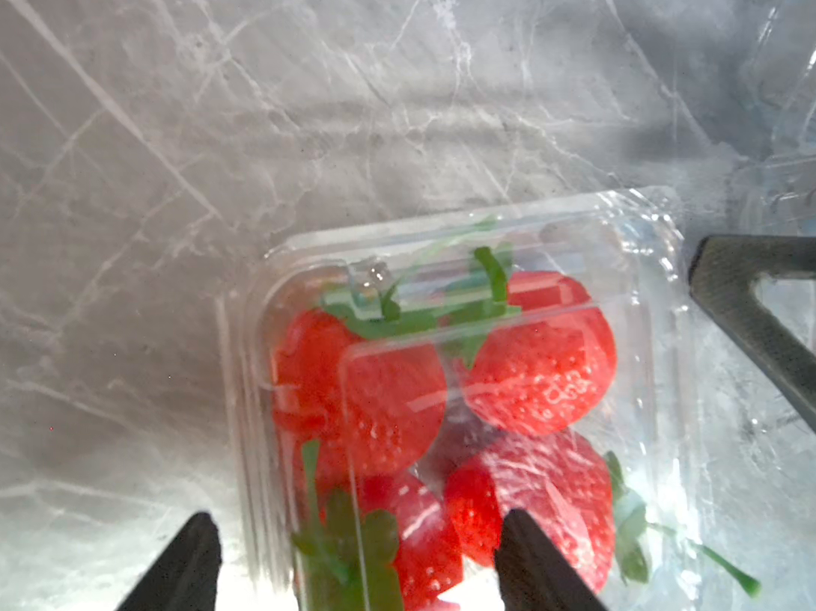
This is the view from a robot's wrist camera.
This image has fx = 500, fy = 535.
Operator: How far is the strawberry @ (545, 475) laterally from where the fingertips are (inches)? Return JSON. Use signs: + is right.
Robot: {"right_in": 1.6}
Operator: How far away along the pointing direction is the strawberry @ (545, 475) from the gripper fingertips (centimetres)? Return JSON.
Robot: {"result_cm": 1.8}
